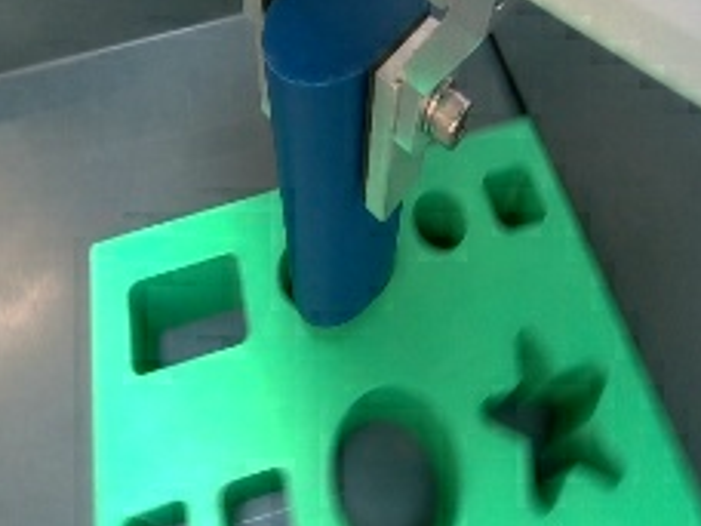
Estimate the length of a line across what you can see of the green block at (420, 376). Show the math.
Actual size ≈ 24.0 cm
Edges: (93, 376), (644, 376)
Apparent size = 644 − 93 = 551 px
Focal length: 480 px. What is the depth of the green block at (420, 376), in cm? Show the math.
Depth = focal length × actual size ÷ apparent size = 480 × 24.0 ÷ 551 = 20.9 cm
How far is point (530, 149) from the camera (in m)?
0.250
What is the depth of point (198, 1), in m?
0.346
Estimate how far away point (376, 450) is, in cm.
24.4
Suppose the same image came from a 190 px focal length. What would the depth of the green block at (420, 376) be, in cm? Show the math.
Depth = focal length × actual size ÷ apparent size = 190 × 24.0 ÷ 551 = 8.3 cm
